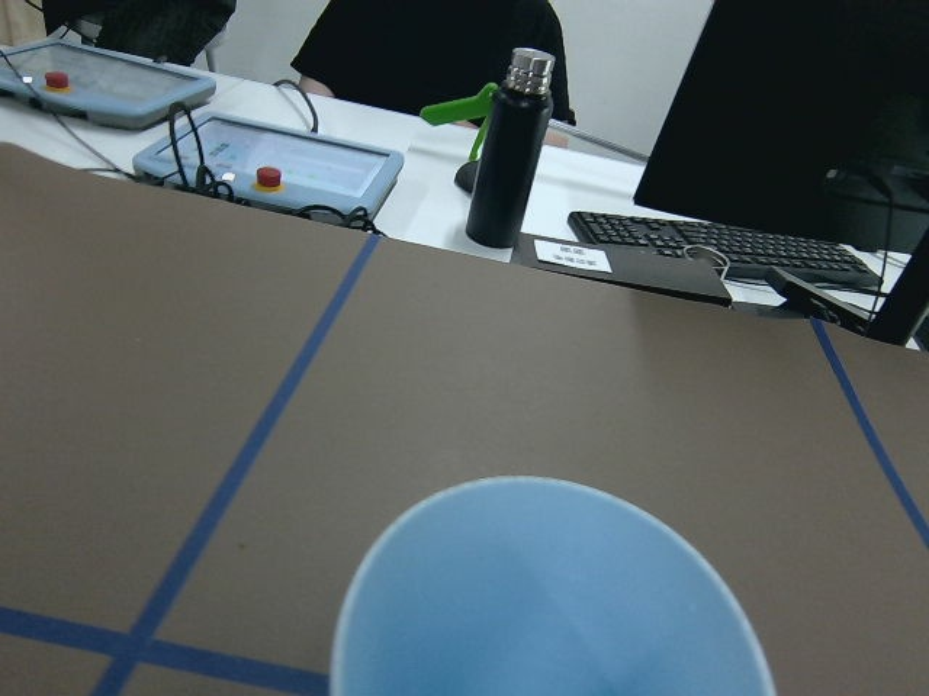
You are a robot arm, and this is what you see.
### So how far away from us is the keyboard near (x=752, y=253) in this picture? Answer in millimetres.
924mm

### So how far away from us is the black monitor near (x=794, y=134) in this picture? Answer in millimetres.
629mm

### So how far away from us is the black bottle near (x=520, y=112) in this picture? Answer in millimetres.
757mm

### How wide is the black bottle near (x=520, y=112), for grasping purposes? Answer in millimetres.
65mm

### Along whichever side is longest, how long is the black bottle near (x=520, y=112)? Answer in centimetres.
23.0cm

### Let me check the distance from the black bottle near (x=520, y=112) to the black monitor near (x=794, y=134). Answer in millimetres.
286mm

